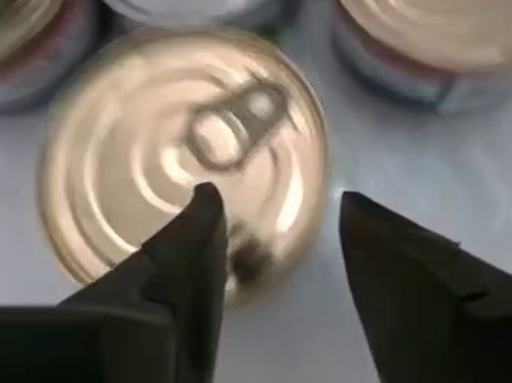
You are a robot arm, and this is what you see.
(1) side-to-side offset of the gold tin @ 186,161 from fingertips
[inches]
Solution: 1.0 in to the left.
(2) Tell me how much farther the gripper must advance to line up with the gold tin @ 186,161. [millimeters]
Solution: Approx. 27 mm.
